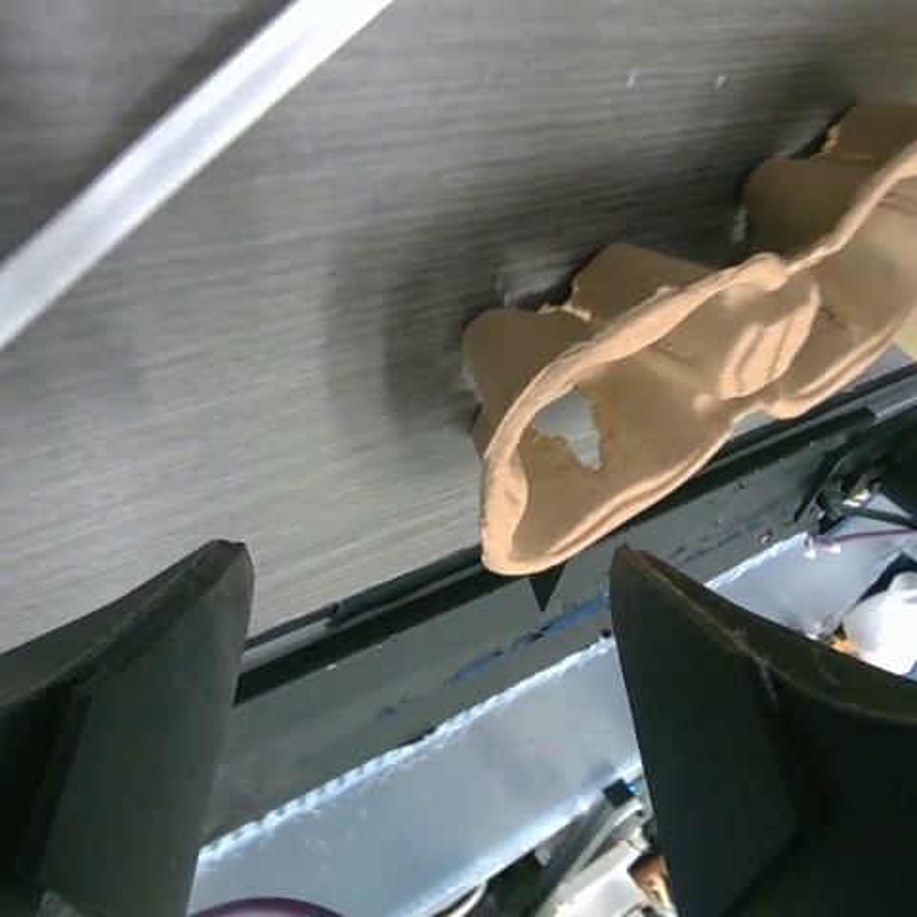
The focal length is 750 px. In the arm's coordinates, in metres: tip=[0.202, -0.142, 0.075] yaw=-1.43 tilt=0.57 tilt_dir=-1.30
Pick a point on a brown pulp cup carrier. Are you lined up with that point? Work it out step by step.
Brown pulp cup carrier: pixel (640, 344)
Where the gripper would land: (287, 375)
Offset right in the picture: about 0.073 m
Offset up in the picture: about 0.010 m
Picture right, in the arm's axes = (cos(yaw), sin(yaw)) = (cos(-1.43), sin(-1.43)) = (0.140, -0.990)
Picture up, in the arm's axes = (-sin(yaw), cos(yaw)) = (0.990, 0.140)
Move = offset right * picture right + offset up * picture up = 0.073 * (0.140, -0.990) + 0.010 * (0.990, 0.140) = (0.020, -0.071) m
Goal = tip + move = (0.202, -0.142) + (0.020, -0.071) = (0.222, -0.213) m
Distance to move = sqrt(0.020^2 + (-0.071)^2) = 0.074 m
Lined up (within 0.02 m)? 0.074 >= 0.02, so no
